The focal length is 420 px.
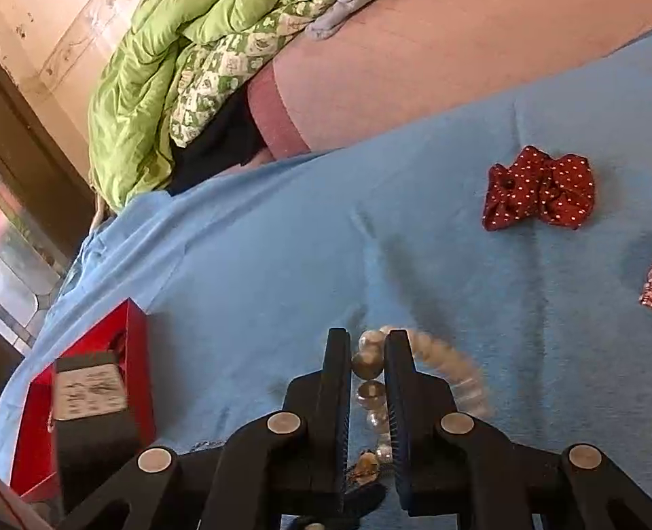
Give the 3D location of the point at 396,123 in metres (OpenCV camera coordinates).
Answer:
(0.102, -0.208, 0.582)

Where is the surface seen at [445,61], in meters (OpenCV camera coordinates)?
(0.160, -0.276, 0.502)

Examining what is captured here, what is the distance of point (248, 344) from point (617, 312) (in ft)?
0.990

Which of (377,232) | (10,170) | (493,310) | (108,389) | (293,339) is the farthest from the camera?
(10,170)

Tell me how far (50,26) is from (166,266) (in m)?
1.033

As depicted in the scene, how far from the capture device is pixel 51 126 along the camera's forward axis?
1.149 meters

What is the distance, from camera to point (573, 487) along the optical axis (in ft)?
0.186

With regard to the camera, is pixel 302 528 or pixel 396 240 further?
pixel 396 240

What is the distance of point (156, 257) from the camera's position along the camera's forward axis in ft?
2.122

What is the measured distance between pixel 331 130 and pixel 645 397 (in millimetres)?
570

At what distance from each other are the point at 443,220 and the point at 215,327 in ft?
0.836

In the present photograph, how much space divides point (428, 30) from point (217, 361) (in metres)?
0.488

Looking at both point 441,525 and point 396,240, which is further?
point 396,240

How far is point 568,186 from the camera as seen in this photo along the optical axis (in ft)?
0.836

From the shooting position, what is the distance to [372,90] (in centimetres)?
56.7

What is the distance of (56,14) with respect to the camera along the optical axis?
0.912 metres

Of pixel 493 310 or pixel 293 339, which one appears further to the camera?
pixel 293 339

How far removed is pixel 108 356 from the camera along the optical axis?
0.152 m

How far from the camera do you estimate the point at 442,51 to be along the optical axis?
0.496 metres

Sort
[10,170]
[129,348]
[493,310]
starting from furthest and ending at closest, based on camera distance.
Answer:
1. [10,170]
2. [129,348]
3. [493,310]

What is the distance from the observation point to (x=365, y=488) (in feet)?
0.626

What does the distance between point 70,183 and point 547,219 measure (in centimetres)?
143.0

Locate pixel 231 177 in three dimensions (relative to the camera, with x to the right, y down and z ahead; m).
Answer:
(-0.164, -0.149, 0.695)
